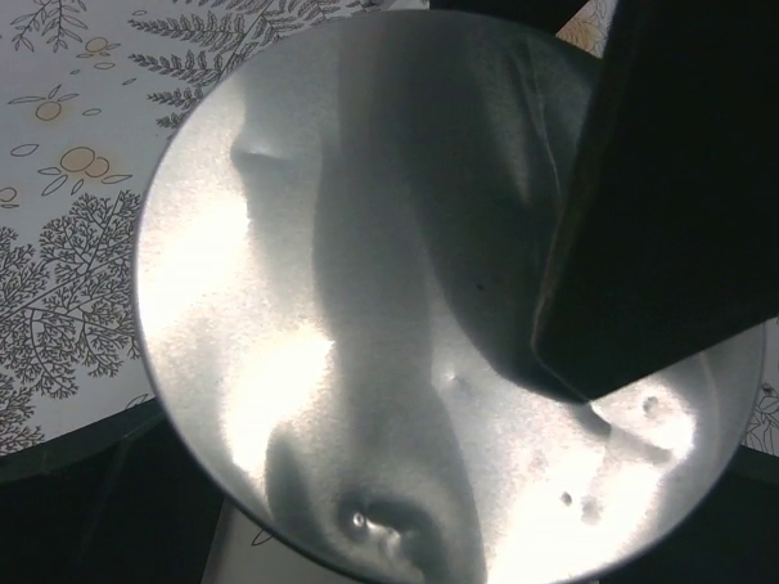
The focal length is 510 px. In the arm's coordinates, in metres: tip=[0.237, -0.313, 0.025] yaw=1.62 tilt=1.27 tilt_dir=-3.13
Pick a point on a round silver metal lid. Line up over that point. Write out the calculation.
Round silver metal lid: pixel (350, 212)
Going straight down, the gripper lands at: (396, 374)
Offset right in the image ~ -0.018 m
Offset up in the image ~ -0.003 m
Image right, in the arm's axes = (cos(yaw), sin(yaw)) = (cos(1.62), sin(1.62)) = (-0.049, 0.999)
Image up, in the arm's axes = (-sin(yaw), cos(yaw)) = (-0.999, -0.049)
Move = offset right * image right + offset up * image up = -0.018 * (-0.049, 0.999) + (-0.003) * (-0.999, -0.049) = (0.004, -0.018) m
Target = tip + move = (0.237, -0.313) + (0.004, -0.018) = (0.241, -0.331) m
Length of the move = sqrt(0.004**2 + (-0.018)**2) = 0.018 m
Lined up already (within 0.02 m)? 0.018 < 0.02, so yes
